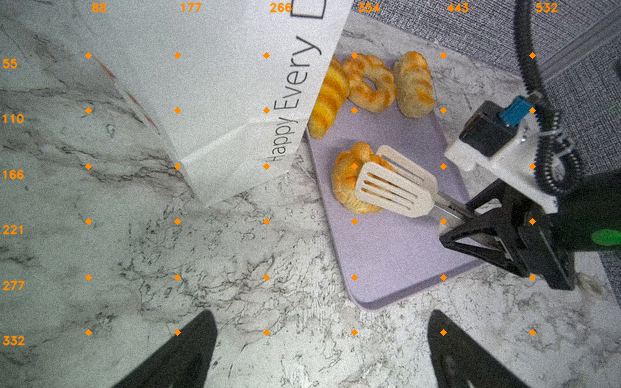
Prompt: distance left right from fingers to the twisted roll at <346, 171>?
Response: 3.8 cm right.

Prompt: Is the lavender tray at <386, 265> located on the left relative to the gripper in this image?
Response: No.

